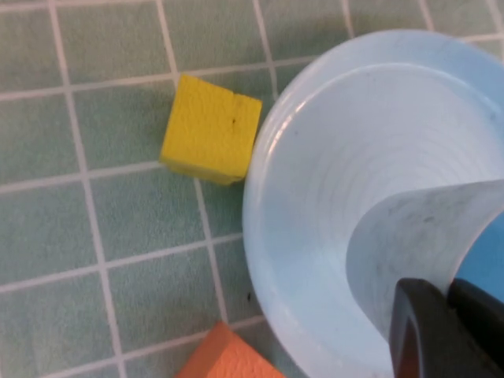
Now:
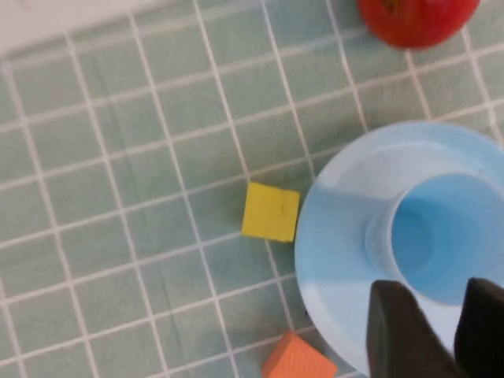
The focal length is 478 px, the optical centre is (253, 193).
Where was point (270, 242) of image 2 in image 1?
[202, 183]
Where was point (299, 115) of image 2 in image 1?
[261, 2]
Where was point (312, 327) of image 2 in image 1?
[257, 319]
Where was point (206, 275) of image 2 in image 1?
[91, 226]
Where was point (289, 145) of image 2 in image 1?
[244, 42]
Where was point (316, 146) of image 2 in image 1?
[283, 51]
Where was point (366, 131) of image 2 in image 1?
[354, 40]
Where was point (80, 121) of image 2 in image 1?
out of view
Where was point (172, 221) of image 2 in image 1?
[40, 132]
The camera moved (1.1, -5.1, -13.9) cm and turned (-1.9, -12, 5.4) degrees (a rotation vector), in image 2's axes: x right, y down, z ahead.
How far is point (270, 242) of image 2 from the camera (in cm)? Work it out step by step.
Same point in image 1: (202, 183)
Lens distortion: small
With the camera's turn undone = (202, 183) rotated by (1.9, 12, -5.4) degrees = (301, 167)
Parallax in y = 167 - 242 = -75 px
Pixels from centre = 167 - 193 = -26 px
Depth = (focal length · move down - pixels from centre · move ahead) / parallax = (478 · (-5.1) - (-26) · (-13.9)) / (-75) = (-2437.8 - 361.4) / (-75) = -2799.2 / (-75) = 37.3 cm
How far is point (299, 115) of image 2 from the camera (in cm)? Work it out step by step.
Same point in image 1: (261, 2)
Lens distortion: small
With the camera's turn undone = (261, 2) rotated by (1.9, 12, -5.4) degrees = (344, -26)
Parallax in y = -26 - 115 = -141 px
Pixels from centre = -26 - 193 = -219 px
Depth = (focal length · move down - pixels from centre · move ahead) / parallax = (478 · (-5.1) - (-219) · (-13.9)) / (-141) = (-2437.8 - 3044.1) / (-141) = -5481.9 / (-141) = 38.9 cm
